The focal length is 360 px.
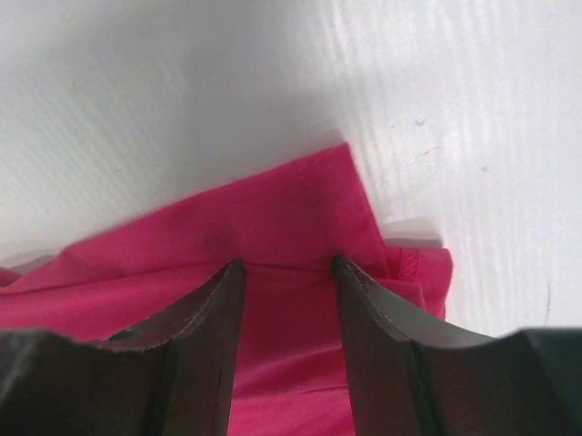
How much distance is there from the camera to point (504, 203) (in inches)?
5.75

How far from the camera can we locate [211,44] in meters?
0.110

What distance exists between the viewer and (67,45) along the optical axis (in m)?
0.108

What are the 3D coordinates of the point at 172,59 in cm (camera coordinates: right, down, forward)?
(-3.8, -5.1, 11.2)

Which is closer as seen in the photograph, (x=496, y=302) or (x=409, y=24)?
(x=409, y=24)

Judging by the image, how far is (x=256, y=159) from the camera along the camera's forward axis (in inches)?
5.14

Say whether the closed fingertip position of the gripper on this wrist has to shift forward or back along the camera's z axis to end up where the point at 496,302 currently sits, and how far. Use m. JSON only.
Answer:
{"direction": "forward", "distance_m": 0.026}

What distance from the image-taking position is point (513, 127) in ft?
0.424

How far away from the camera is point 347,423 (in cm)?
20.6

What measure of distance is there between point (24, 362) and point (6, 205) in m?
0.133

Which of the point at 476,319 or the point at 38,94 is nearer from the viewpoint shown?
the point at 38,94

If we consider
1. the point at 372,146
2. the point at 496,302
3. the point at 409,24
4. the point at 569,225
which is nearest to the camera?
the point at 409,24

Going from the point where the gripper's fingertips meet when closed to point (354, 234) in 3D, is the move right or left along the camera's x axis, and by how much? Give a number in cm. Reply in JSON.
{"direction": "right", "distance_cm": 2.8}

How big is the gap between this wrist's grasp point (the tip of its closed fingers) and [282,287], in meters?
0.015

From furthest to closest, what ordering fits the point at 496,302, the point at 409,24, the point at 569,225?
the point at 496,302, the point at 569,225, the point at 409,24

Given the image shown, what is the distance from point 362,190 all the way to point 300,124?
3.5 centimetres

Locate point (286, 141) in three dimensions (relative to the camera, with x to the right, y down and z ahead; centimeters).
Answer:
(-0.2, -2.8, 12.8)

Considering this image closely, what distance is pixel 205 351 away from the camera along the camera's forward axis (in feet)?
0.270

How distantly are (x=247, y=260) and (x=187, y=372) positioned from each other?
0.272ft

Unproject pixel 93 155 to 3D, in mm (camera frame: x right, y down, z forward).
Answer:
(-71, -23, 126)

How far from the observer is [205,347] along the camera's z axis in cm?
8.3

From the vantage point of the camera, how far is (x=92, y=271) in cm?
14.5

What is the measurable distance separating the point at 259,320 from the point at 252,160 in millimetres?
74

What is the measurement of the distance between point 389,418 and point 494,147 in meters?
0.108

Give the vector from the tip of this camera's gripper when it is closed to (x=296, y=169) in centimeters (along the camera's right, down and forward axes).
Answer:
(0.3, -3.7, -1.7)

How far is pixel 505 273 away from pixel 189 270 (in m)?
0.145

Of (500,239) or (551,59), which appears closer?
(551,59)
